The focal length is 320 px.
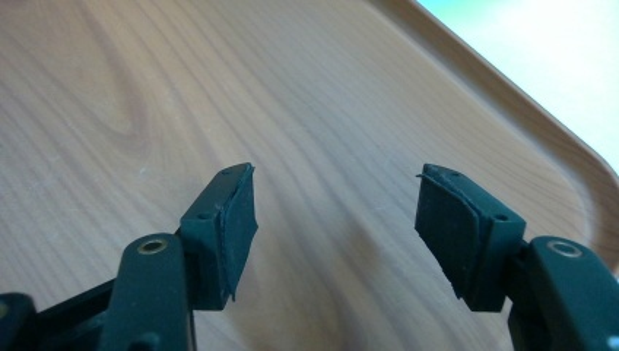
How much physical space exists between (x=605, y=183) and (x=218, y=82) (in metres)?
0.174

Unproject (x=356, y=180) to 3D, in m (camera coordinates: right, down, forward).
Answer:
(0.021, 0.002, 0.136)

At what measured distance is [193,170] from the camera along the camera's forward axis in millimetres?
132

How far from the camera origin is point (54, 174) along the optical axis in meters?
0.126

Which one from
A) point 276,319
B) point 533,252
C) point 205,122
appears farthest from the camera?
point 205,122

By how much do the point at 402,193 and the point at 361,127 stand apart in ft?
0.114

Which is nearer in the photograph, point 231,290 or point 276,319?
point 231,290

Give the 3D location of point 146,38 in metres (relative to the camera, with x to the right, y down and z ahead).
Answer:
(-0.077, -0.065, 0.149)

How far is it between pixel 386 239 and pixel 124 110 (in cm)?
12.4

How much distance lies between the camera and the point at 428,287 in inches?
4.89

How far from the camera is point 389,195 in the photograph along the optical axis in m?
0.135

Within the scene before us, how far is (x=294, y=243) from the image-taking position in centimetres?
12.6

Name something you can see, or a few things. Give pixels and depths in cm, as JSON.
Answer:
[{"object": "tray", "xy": [218, 88], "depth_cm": 14.5}]

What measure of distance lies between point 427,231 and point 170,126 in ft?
0.364

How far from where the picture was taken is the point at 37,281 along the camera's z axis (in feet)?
0.374

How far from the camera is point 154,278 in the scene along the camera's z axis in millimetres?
58

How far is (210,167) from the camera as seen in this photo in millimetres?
133

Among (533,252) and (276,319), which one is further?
(276,319)
